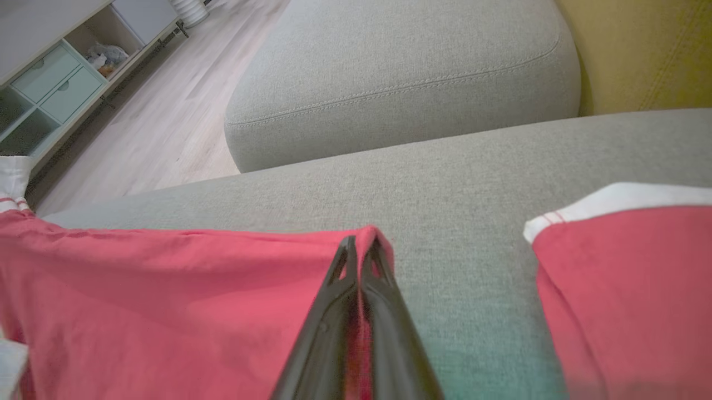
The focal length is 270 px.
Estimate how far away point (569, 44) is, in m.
0.311
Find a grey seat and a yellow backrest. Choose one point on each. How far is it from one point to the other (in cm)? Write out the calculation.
Grey seat: pixel (376, 74), depth ≈ 36.1 cm
Yellow backrest: pixel (643, 38), depth ≈ 24.1 cm
Difference in the image plane ≈ 24.7 cm
Depth difference = 36.1 - 24.1 = 12.0 cm
Distance = √(difference in the image plane² + depth difference²) = √(24.7² + 12.0²) = 27.5 cm
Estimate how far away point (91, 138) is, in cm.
171.0
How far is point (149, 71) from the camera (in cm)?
212.3
